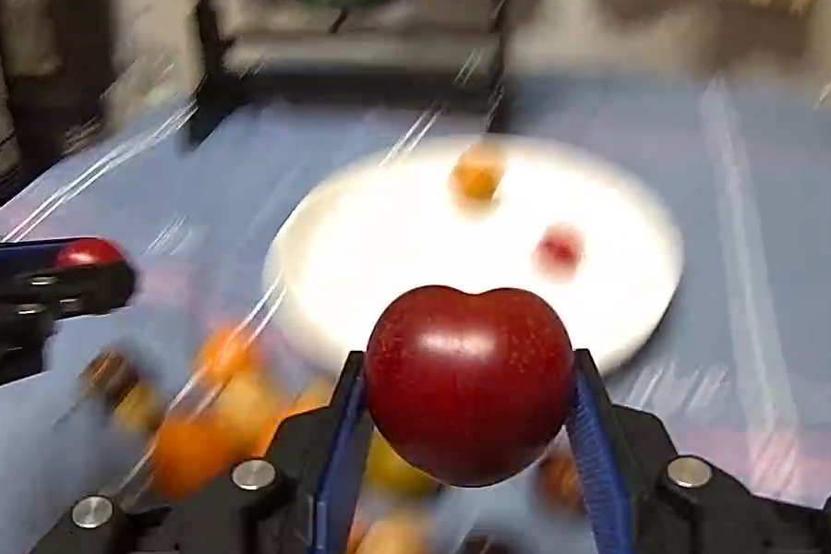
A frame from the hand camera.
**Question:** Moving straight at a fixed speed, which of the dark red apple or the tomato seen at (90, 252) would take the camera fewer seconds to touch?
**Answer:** the dark red apple

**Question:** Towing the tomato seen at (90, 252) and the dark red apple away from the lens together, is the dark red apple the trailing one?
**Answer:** yes

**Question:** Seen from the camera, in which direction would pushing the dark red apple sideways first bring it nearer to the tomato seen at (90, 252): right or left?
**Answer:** left

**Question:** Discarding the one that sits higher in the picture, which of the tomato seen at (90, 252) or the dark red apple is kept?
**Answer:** the dark red apple

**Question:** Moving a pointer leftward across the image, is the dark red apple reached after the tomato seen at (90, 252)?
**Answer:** no

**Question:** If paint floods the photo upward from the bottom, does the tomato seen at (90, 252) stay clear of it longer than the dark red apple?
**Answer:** yes

